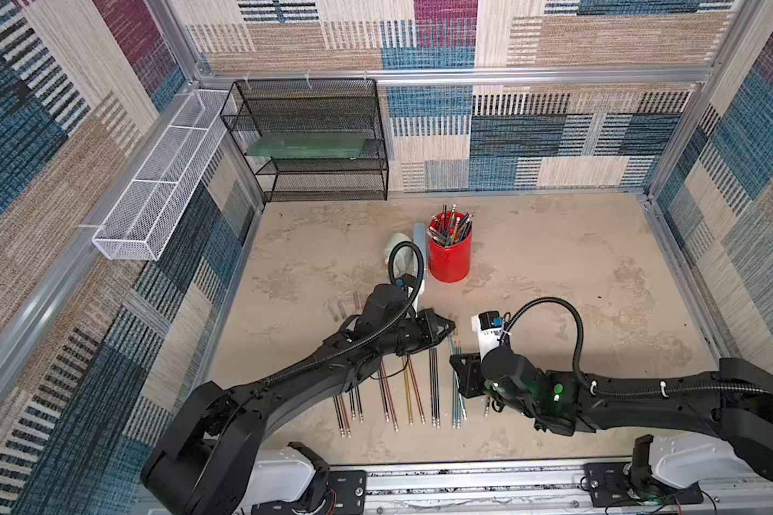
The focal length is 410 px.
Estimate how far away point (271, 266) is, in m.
1.086
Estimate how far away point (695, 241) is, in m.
1.082
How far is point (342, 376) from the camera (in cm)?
58.4
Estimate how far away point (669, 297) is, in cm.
101.3
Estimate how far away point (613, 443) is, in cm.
80.8
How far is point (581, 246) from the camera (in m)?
1.124
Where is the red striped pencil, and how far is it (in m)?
(345, 420), 0.831 m
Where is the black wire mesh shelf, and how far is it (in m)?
(303, 141), 0.994 m
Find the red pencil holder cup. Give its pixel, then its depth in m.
(449, 232), 0.964 m
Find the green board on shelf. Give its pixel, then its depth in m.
(270, 145), 1.001 m
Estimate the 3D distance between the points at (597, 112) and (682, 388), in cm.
77.5
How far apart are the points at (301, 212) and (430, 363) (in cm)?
60.1
